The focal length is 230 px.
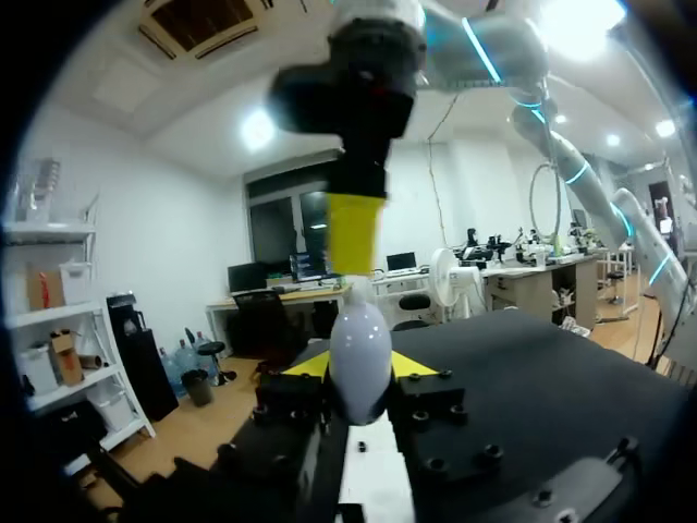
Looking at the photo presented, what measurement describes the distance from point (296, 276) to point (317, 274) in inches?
8.95

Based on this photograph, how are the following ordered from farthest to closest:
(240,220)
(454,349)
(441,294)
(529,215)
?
(240,220) > (529,215) > (441,294) > (454,349)

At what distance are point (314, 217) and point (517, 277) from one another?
8.152 ft

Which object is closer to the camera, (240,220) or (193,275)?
(193,275)

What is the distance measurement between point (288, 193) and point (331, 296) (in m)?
1.791

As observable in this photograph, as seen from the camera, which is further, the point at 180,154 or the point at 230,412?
the point at 180,154

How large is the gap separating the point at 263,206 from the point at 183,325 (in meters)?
1.985

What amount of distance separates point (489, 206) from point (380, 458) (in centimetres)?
290.0

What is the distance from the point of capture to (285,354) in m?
2.073

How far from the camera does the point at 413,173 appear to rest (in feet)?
8.879

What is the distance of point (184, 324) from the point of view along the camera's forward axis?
1.786 meters

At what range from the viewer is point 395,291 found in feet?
7.754

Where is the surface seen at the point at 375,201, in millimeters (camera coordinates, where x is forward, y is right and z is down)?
(120, 9, -35)

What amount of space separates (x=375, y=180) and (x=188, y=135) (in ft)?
8.411

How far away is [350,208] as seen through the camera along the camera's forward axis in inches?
4.80

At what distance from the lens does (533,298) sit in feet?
3.981

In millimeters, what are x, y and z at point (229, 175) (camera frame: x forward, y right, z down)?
(2732, -1860, -1301)

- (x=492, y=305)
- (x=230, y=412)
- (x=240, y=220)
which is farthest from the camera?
(x=240, y=220)

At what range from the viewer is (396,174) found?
8.954ft

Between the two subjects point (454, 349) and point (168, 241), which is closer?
point (454, 349)

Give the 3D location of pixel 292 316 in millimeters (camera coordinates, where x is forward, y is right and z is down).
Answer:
(2204, -667, 502)

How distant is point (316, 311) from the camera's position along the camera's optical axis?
2187mm

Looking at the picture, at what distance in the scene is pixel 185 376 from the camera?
51.50 inches
